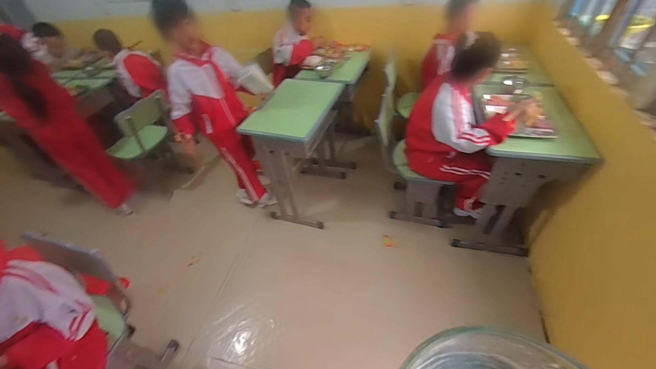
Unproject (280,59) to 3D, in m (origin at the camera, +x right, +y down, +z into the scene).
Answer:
(-0.323, -0.855, 1.961)

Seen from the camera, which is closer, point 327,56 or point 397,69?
point 327,56

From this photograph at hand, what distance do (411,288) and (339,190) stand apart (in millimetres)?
808

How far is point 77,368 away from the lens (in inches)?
36.24

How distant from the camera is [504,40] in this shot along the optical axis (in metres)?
1.725

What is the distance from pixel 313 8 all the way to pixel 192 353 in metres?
2.300

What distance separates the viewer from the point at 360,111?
255.7 cm

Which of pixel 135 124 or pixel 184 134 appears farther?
pixel 135 124

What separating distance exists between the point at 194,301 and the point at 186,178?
104.8cm

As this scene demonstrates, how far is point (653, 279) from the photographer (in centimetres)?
87.1

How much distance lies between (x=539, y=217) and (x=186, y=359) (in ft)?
6.366

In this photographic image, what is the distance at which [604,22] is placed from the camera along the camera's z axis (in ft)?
4.107

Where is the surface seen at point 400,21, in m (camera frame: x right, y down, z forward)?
(0.514, -1.154, 2.025)

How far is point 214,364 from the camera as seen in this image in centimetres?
140.2

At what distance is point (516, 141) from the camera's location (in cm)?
114.6

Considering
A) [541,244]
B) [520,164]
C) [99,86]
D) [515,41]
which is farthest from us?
[99,86]

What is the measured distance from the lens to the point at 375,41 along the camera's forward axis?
2.181m

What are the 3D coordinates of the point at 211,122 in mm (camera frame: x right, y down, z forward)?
(-618, -329, 1523)

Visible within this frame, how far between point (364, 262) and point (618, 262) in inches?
46.11

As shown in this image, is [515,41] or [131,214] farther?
[131,214]

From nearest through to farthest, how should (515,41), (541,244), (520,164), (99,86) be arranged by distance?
1. (520,164)
2. (541,244)
3. (515,41)
4. (99,86)

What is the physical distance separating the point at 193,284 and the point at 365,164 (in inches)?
54.86

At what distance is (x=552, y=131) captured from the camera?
1.156 meters
